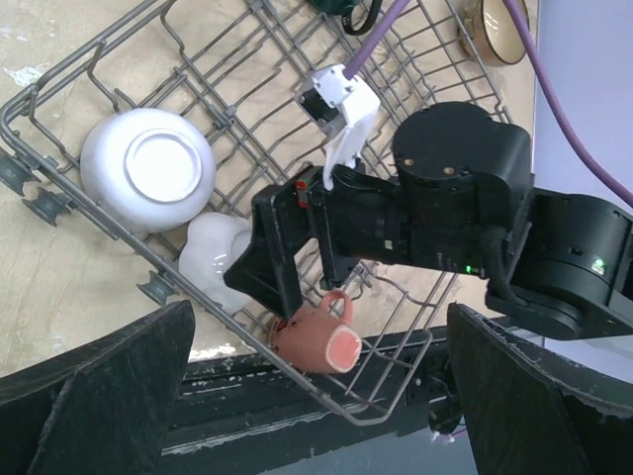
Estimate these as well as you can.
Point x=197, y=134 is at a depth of 37.3 cm.
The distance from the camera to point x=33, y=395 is 7.4 cm.
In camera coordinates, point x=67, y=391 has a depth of 8.1 cm.
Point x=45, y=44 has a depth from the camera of 35.3 cm.
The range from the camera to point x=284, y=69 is 47.7 cm.
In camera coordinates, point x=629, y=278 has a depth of 23.7 cm.
